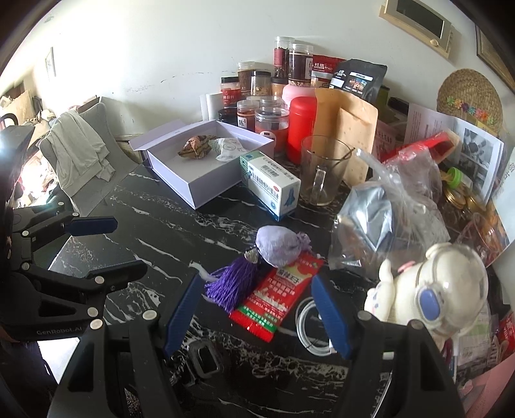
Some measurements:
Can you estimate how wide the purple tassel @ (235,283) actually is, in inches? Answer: 1.8
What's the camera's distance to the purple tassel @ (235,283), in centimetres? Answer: 23.3
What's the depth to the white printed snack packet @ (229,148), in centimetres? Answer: 41.6
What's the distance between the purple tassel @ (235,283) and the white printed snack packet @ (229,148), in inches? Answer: 11.9
